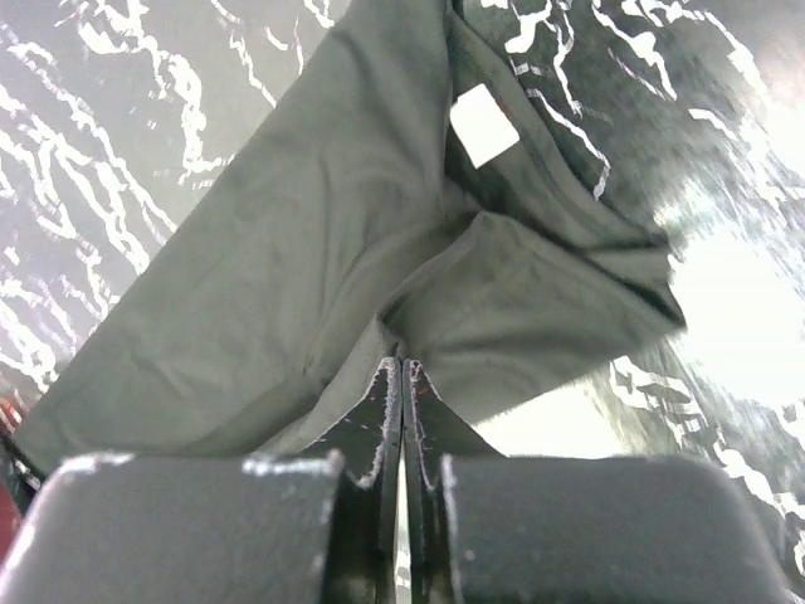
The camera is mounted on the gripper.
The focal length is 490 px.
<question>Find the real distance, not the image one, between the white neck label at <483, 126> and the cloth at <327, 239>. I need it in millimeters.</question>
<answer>113 mm.</answer>
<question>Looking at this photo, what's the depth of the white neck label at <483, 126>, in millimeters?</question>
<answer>239 mm.</answer>
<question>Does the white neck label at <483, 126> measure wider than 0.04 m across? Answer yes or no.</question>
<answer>No.</answer>
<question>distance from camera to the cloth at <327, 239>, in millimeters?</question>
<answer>296 mm.</answer>
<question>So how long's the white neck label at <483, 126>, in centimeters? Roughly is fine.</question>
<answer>3 cm.</answer>
